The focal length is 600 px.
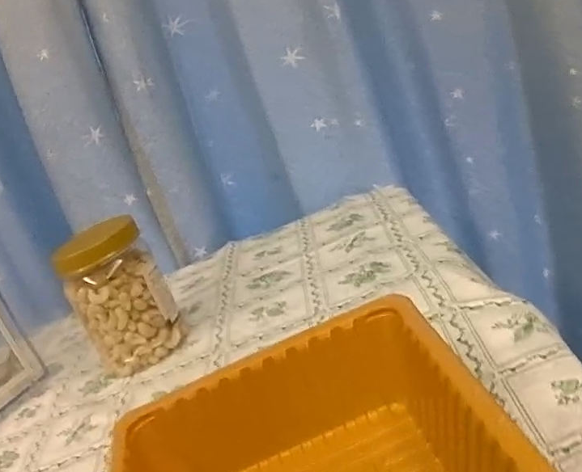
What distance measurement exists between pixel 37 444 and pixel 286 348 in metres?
0.315

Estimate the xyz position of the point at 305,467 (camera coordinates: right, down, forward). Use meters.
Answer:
(0.007, 0.146, 0.367)

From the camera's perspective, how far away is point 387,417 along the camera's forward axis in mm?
380

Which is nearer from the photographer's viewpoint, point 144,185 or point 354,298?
point 354,298

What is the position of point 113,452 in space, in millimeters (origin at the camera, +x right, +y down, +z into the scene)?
(-116, 128, 354)

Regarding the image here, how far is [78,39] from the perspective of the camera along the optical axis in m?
0.773

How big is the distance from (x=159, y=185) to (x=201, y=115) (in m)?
0.121

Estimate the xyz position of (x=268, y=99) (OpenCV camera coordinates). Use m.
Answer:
(-0.037, -0.193, 0.847)

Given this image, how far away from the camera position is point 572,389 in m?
0.332

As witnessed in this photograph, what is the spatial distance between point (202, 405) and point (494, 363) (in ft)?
0.646

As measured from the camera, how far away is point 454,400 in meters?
0.287

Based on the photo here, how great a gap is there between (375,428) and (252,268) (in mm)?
378

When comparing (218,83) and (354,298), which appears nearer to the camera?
(354,298)

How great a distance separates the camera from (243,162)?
90.6 centimetres

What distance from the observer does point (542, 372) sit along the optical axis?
1.174ft

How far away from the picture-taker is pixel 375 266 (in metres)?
0.591

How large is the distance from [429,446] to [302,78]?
0.599 metres

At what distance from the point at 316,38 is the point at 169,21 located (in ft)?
0.697

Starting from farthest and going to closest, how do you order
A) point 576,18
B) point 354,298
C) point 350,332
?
point 576,18
point 354,298
point 350,332

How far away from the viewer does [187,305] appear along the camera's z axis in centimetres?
69.0

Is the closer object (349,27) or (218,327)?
(218,327)

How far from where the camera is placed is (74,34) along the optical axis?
0.769 metres

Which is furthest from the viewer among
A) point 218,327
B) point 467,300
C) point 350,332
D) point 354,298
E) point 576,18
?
point 576,18
